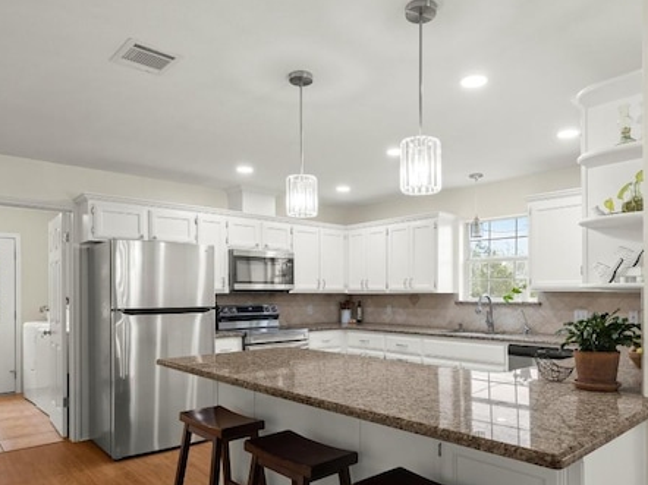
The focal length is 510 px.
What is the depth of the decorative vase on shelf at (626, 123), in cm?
244.7
